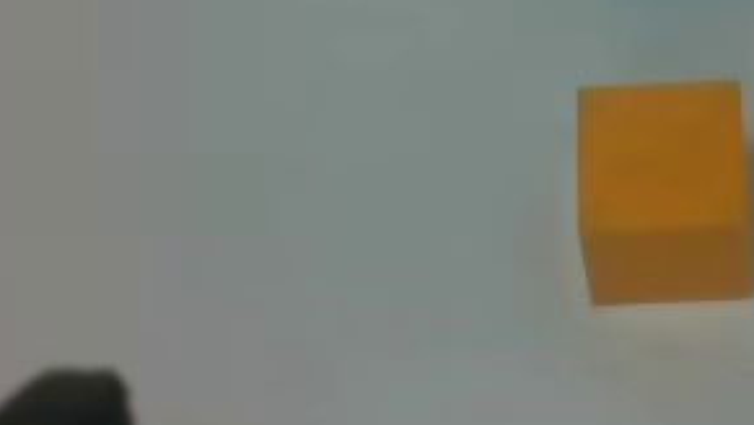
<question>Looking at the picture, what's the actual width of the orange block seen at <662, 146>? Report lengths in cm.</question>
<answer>4.1 centimetres or so.</answer>
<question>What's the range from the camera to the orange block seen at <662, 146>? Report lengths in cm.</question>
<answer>It's 37.1 centimetres away.</answer>
